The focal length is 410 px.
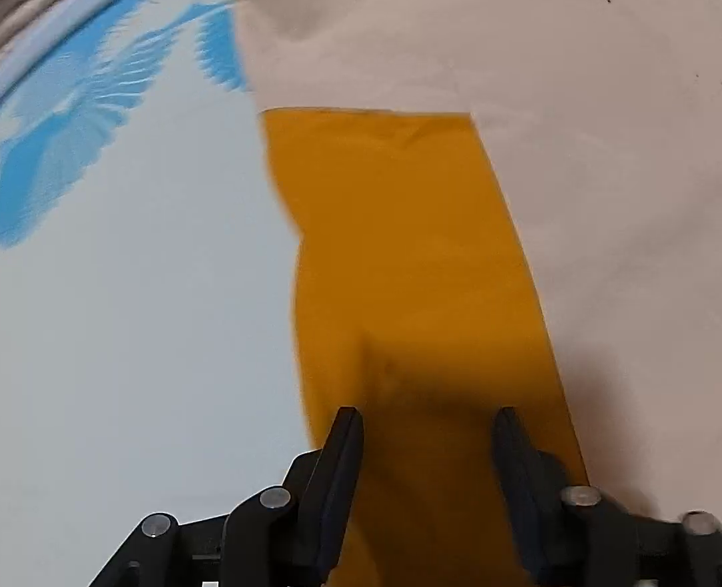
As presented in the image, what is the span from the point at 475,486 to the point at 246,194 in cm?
15.5

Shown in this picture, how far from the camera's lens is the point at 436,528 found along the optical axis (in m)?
0.109

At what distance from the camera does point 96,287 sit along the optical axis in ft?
0.634

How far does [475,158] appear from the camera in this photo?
139mm

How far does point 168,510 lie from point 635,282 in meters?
0.205

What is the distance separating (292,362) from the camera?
0.154 metres

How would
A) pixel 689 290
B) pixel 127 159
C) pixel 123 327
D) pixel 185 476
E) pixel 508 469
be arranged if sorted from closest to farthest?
pixel 508 469 → pixel 689 290 → pixel 185 476 → pixel 123 327 → pixel 127 159

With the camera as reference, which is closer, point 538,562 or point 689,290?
point 538,562

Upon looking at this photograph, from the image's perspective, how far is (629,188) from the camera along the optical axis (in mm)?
119

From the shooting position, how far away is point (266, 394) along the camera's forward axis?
153mm

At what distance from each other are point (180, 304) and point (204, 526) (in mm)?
119

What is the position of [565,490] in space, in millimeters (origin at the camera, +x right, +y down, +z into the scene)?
(41, 41, 70)

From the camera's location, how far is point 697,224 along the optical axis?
0.109 meters

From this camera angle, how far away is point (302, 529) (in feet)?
0.232

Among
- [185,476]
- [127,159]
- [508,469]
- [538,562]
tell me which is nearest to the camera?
[538,562]

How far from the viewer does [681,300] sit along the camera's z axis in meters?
0.107

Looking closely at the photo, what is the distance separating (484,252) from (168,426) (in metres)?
0.146

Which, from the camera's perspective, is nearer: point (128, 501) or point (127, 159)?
point (128, 501)

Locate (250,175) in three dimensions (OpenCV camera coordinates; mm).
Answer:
(-54, -56, 187)

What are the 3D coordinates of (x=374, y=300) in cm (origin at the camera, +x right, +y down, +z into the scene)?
(0.4, 0.2, 13.3)

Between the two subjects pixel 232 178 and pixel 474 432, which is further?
pixel 232 178

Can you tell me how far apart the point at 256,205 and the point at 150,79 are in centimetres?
17.4

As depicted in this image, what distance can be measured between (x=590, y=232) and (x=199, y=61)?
0.261 metres
